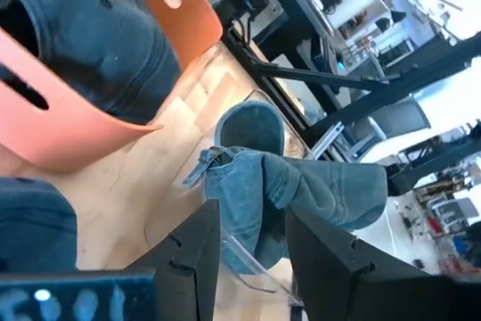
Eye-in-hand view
[request] What is the two-direction offset between the gripper axis and the blue denim hat seen at column 9, row 215?
(A) right by 13.4cm / up by 2.7cm
(B) left by 13.4cm / up by 2.7cm
(C) right by 13.4cm / down by 2.7cm
(D) left by 13.4cm / down by 2.7cm
[reply] (D)
[request] How far does the orange bin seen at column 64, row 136 sit from the gripper fingertips?
(A) 16.7cm
(B) 4.2cm
(C) 8.3cm
(D) 33.5cm
[reply] (A)
